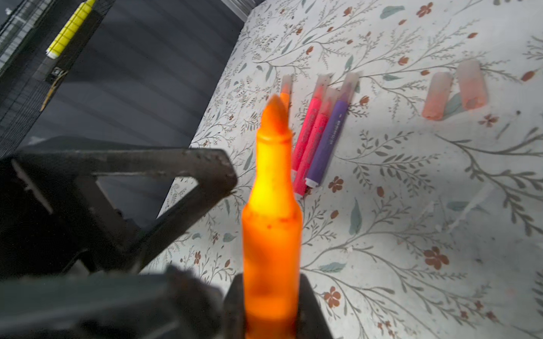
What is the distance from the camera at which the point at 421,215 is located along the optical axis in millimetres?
199

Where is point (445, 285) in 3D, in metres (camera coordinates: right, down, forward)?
(0.114, 0.070, 0.175)

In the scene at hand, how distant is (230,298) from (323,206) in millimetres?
195

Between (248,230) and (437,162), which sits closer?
(248,230)

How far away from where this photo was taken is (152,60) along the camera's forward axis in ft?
1.982

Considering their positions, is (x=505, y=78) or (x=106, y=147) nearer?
(x=106, y=147)

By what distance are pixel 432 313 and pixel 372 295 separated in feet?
0.134

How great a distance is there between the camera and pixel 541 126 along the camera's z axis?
0.163 meters

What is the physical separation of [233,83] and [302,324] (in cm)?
55.5

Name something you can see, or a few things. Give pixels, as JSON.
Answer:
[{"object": "held pen", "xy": [272, 221]}]

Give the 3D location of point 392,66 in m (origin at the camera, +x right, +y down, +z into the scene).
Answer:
(0.130, -0.105, 0.266)

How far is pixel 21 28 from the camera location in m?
0.449

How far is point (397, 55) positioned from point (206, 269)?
35.5 centimetres

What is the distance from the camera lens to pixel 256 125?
1.412 ft

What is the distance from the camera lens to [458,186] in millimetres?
187

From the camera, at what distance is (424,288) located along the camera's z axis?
18.3 centimetres

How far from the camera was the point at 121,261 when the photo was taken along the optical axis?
0.113 meters

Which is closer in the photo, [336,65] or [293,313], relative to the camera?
[293,313]
